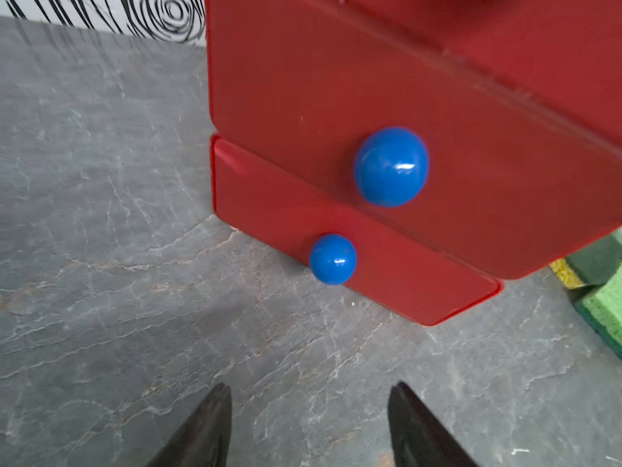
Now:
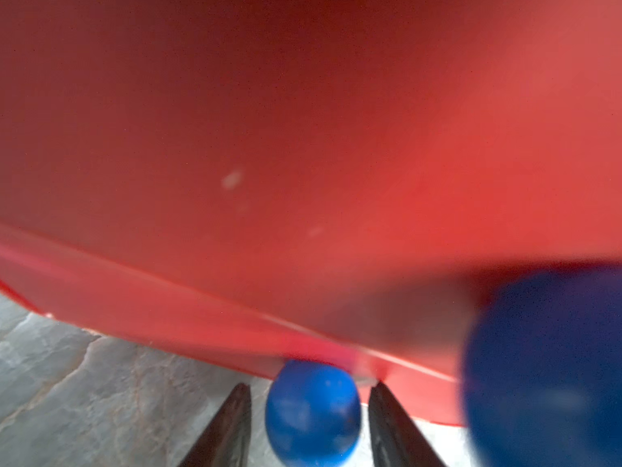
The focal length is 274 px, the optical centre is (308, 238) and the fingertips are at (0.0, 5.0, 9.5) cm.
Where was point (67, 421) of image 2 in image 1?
[222, 258]
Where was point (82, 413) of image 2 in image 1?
[228, 257]
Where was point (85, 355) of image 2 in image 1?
[230, 236]
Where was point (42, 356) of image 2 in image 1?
[214, 232]
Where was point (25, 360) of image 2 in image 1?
[208, 232]
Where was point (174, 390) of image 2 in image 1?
[266, 260]
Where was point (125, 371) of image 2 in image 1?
[246, 246]
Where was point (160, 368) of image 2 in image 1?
[260, 250]
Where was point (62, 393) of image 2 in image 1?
[221, 247]
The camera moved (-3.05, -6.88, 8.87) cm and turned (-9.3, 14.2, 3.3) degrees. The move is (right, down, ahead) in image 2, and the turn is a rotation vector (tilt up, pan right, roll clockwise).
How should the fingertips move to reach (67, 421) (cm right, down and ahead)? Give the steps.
Same point in image 1: (222, 258)
Lens distortion: small
With the camera's turn undone = (222, 258) rotated by (9.3, -14.2, -3.3) degrees = (139, 221)
Disparity in y = 221 - 421 = -200 px
Pixels from centre = 221 - 238 = -17 px
Depth = (focal length * move down - pixels from centre * move ahead) / disparity = (274 * (-6.88) - (-17) * 8.87) / (-200) = (-1885.12 - (-150.79)) / (-200) = -1734.33 / (-200) = 8.7 cm
Right of the camera ≈ -7.7 cm
Down from the camera ≈ 5.4 cm
From the fingertips = (right, down, depth) - fingertips = (-7.7, 5.4, 8.7) - (0.0, 5.0, 9.5) = (-7.7, 0.4, -0.8) cm
Would closing now pinch that exact spot? no
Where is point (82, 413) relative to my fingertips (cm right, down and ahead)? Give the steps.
Same point in image 1: (228, 257)
Lens distortion: small
With the camera's turn undone = (228, 257) rotated by (9.3, -14.2, -3.3) degrees = (147, 219)
Disparity in y = 219 - 413 = -194 px
Pixels from centre = 219 - 238 = -19 px
Depth = (focal length * move down - pixels from centre * move ahead) / disparity = (274 * (-6.88) - (-19) * 8.87) / (-194) = (-1885.12 - (-168.53)) / (-194) = -1716.59 / (-194) = 8.8 cm
Right of the camera ≈ -7.3 cm
Down from the camera ≈ 5.3 cm
From the fingertips = (right, down, depth) - fingertips = (-7.3, 5.3, 8.8) - (0.0, 5.0, 9.5) = (-7.3, 0.3, -0.7) cm
Would closing now pinch that exact spot? no
